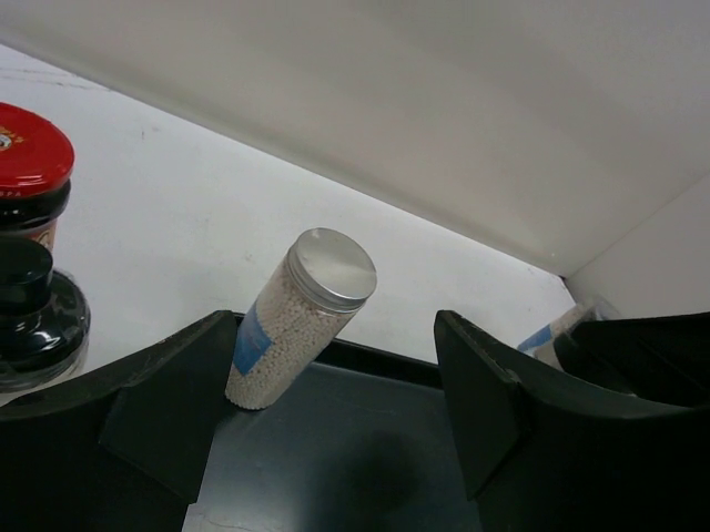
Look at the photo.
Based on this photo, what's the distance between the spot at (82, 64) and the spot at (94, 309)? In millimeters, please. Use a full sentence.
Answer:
A straight line from the spot at (82, 64) to the spot at (94, 309) would be 360 mm long.
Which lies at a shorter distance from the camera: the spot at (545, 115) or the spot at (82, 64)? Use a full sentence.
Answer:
Comparing the spot at (545, 115) and the spot at (82, 64), the smaller distance from the camera belongs to the spot at (82, 64).
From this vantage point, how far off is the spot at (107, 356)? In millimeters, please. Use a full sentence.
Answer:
Seen from the camera, the spot at (107, 356) lies at a depth of 305 mm.
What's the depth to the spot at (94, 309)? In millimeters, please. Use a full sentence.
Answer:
The distance from the camera to the spot at (94, 309) is 322 mm.
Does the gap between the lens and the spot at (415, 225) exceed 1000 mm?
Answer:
No
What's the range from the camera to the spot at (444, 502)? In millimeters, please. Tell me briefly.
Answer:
The depth of the spot at (444, 502) is 376 mm.
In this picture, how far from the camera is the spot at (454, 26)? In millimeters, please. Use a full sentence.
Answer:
The estimated depth of the spot at (454, 26) from the camera is 525 mm.
